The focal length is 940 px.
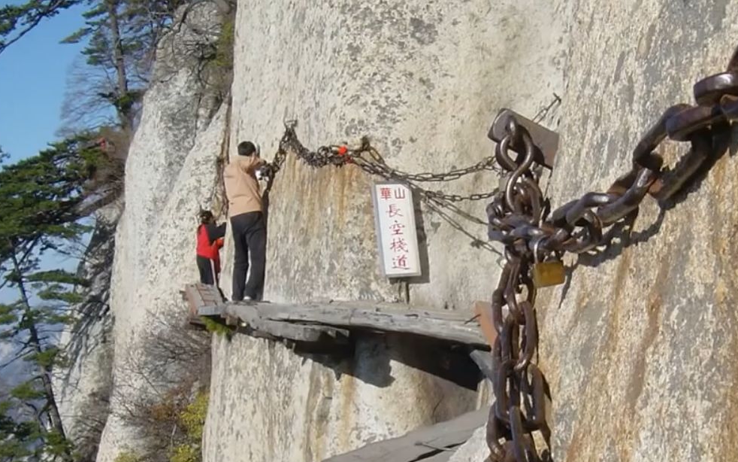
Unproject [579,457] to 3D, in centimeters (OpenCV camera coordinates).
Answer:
(40, 43, 181)

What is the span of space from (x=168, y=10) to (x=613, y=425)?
17785 mm

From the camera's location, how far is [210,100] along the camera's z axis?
1770 cm

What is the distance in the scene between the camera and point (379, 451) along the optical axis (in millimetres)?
5096

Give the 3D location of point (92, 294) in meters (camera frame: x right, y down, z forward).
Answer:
(-5.70, 1.31, 19.74)

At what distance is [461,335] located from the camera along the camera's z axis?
18.2 ft

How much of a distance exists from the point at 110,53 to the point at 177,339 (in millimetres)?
8217

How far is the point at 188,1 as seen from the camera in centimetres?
1786

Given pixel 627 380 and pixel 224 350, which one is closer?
pixel 627 380

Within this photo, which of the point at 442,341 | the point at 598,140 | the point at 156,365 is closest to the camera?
the point at 598,140

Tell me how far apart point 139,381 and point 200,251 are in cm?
531

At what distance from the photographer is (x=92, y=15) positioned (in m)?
19.7

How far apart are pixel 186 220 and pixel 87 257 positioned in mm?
6624

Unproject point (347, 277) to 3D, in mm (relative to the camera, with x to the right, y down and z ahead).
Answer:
(-159, 345, 7071)

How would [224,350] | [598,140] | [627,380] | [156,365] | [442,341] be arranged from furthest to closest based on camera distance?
[156,365] → [224,350] → [442,341] → [598,140] → [627,380]

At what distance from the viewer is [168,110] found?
17422 mm

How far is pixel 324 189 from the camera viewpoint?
24.6 ft

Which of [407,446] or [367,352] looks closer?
[407,446]

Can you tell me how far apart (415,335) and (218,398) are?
3818mm

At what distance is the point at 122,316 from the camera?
16933 millimetres

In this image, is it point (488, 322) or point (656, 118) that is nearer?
point (656, 118)

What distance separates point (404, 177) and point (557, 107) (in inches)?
48.0

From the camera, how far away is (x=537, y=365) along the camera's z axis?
203 cm
